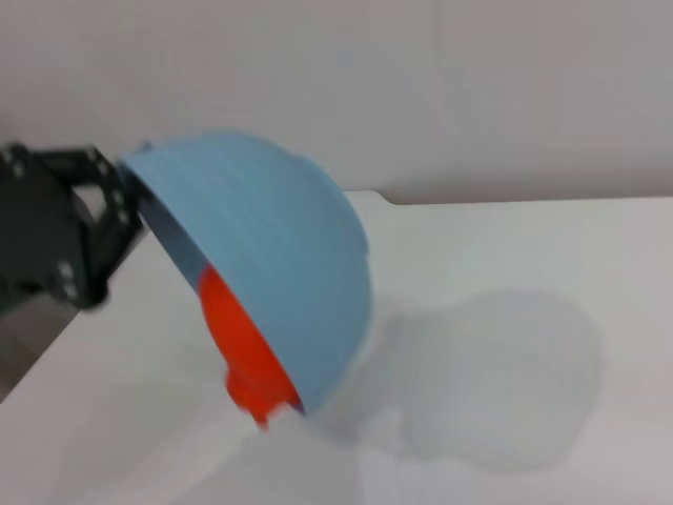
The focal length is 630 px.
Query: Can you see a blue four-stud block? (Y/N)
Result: N
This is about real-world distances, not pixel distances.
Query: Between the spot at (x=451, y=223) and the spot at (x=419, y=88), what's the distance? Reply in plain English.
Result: It comes to 11.5 cm.
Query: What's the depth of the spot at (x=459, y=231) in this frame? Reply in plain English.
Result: That's 53.1 cm.
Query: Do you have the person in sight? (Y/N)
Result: N
